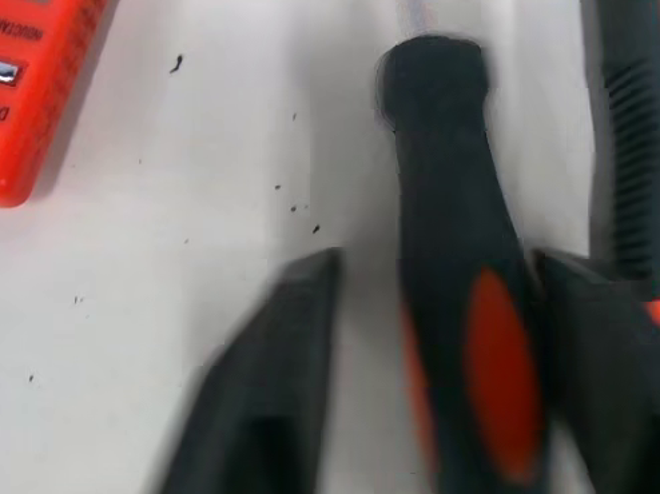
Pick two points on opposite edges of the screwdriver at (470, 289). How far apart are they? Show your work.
Real size ≈ 2.3 cm
Edge pixels: (403, 297), (533, 282)
Size in the image = √((533 − 403)² + (297 − 282)²) = 131 px
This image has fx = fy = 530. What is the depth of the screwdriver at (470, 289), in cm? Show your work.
Depth = focal length × real size ÷ size in the image = 530 × 2.3 ÷ 131 = 9.3 cm
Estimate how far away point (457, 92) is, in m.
0.10
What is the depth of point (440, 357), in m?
0.09
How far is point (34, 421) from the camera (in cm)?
9.3
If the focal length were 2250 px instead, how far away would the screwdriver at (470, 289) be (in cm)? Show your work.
Depth = focal length × real size ÷ size in the image = 2250 × 2.3 ÷ 131 = 39.5 cm
